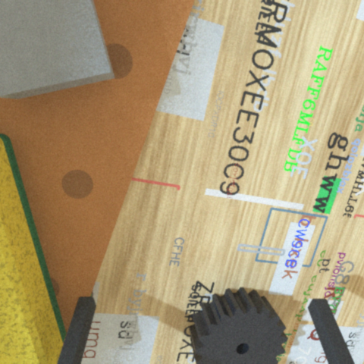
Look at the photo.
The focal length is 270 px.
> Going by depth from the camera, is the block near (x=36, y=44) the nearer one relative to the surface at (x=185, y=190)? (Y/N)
Y
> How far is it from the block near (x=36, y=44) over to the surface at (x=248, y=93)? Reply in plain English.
They're about 0.088 m apart.
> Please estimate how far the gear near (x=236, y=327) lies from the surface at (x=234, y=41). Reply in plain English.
Straight line: 0.140 m.
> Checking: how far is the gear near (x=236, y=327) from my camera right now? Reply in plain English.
I'd say 0.142 m.
